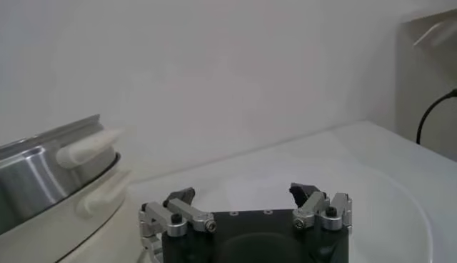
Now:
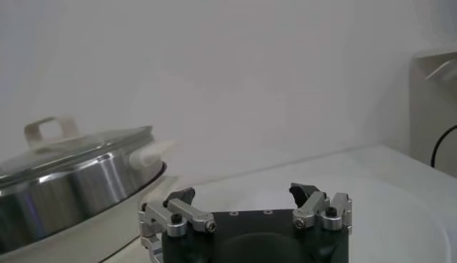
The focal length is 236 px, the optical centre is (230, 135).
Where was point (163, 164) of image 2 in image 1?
[116, 154]
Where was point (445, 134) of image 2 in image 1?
[431, 106]
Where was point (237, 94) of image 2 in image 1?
[210, 72]
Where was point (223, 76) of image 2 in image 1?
[194, 53]
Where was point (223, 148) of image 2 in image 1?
[199, 131]
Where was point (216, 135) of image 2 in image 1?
[190, 117]
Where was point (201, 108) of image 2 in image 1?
[173, 89]
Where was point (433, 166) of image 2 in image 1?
[418, 142]
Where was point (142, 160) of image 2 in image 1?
[81, 153]
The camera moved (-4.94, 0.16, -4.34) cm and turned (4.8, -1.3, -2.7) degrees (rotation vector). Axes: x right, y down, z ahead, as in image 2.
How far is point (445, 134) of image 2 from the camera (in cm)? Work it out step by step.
Match in image 1: (431, 106)
Lens distortion: small
Corrected for the turn = (431, 106) rotated by (-4.8, 1.3, 2.7) degrees = (440, 135)
Disparity in x = 440 - 445 = -5 px, too small to triangulate
Depth by eye ≈ 47.3 cm
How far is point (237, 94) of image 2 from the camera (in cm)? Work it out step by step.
Match in image 1: (210, 72)
Lens distortion: small
Corrected for the turn = (210, 72) rotated by (-4.8, 1.3, 2.7) degrees = (218, 92)
Disparity in x = 218 - 237 = -19 px
Pixels from centre = 218 - 230 = -12 px
Depth = (focal length * move right - pixels from centre * move ahead) / disparity = (236 * (-4.94) - (-12) * (-4.34)) / (-19) = (-1165.84 - 52.08) / (-19) = -1217.92 / (-19) = 64.1 cm
